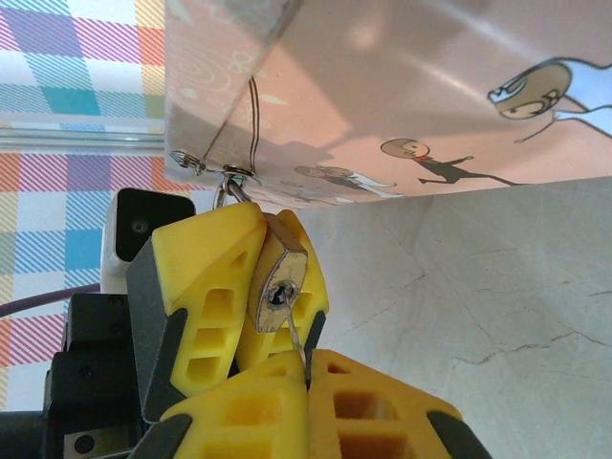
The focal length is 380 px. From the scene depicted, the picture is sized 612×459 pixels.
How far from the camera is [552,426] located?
5.56 inches

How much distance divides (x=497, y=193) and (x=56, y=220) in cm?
87.2

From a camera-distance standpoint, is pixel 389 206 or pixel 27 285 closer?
pixel 389 206

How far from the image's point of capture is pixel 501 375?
162 millimetres

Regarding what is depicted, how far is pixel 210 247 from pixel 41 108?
0.831 metres

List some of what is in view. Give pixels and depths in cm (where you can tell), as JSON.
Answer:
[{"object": "keyhole", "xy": [276, 296], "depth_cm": 11.1}, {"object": "key", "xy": [295, 342]}, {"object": "padlock", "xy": [285, 263], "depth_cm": 10.6}]

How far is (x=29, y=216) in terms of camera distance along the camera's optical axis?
30.54 inches

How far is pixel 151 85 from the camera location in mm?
717

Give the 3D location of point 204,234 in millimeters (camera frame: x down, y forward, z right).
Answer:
(1, 115, -30)

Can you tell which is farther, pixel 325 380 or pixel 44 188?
pixel 44 188

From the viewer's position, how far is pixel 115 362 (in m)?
0.141

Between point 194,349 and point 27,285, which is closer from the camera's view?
point 194,349

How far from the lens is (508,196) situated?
0.155 metres

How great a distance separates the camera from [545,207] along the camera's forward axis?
14.0 cm

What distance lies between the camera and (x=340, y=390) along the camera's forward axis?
0.071 meters

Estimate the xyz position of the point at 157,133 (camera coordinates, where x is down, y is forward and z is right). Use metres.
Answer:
(-0.229, 0.879, -0.339)

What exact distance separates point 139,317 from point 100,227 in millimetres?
791
